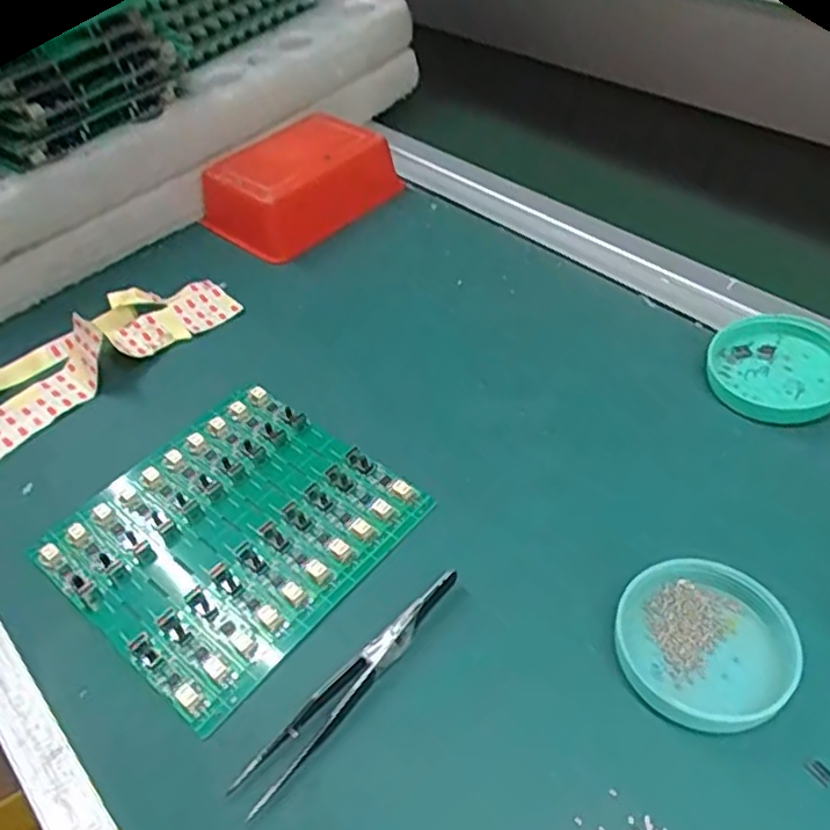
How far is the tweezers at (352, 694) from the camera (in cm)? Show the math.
Edge pixels: (455, 571), (248, 820)
True size parallel to the image plane ≈ 12.6 cm
Size in the image = √((455 - 248)² + (820 - 571)²) = 324 px
Focal length ≈ 730 px
Distance = focal length · true size / size in the image = 730 · 12.6 / 324 = 28.4 cm
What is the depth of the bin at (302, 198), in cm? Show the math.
Edge pixels: (206, 229), (383, 135)
True size parallel to the image plane ≈ 14.5 cm
Size in the image = √((383 - 206)² + (229 - 135)²) = 200 px
Distance = focal length · true size / size in the image = 730 · 14.5 / 200 = 52.9 cm
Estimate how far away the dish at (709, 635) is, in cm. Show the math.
Edge pixels: (614, 647), (803, 647)
True size parallel to the image plane ≈ 7.2 cm
Size in the image = 803 - 614 = 189 px
Distance = focal length · true size / size in the image = 730 · 7.2 / 189 = 27.8 cm
